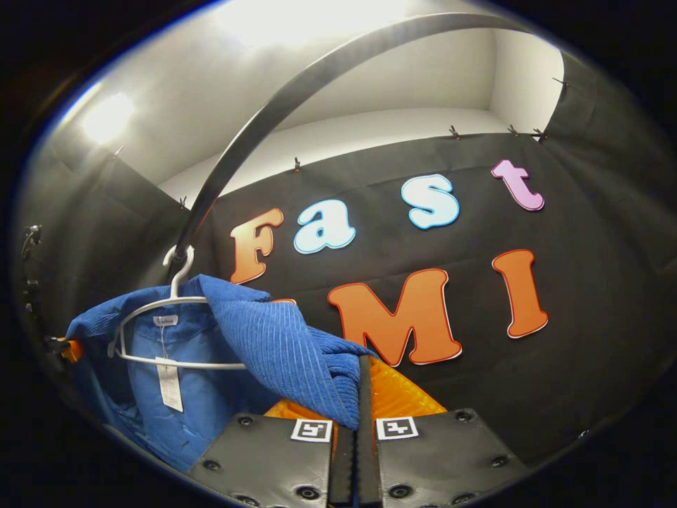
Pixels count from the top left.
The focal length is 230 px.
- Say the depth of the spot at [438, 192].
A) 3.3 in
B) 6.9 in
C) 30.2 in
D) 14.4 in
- C
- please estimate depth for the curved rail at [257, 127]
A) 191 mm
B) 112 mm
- B
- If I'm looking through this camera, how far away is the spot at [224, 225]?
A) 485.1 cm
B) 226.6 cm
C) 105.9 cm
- C
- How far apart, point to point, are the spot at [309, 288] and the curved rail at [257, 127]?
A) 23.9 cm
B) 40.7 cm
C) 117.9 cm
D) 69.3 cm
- D
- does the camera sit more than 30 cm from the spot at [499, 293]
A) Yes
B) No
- A
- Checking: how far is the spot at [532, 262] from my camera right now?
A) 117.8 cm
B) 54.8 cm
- B
